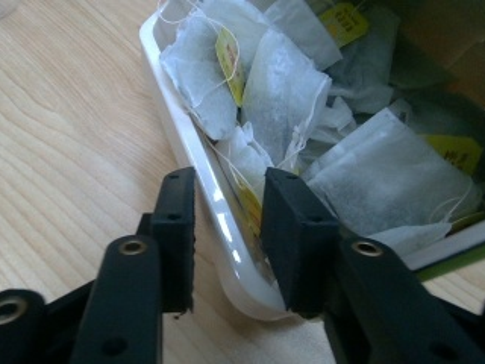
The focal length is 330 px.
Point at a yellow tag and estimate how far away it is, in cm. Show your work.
Position in the image: (226, 49)
Edges: (221, 31), (241, 103)
Size in the image = √((241 - 221)² + (103 - 31)²) = 75 px
Actual size ≈ 3.6 cm
Depth = focal length × actual size / size in the image = 330 × 3.6 / 75 = 15.8 cm
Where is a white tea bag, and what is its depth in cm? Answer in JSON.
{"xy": [302, 20], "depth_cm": 16.4}
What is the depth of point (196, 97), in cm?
14.2
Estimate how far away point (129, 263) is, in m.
0.065
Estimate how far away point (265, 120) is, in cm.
14.1
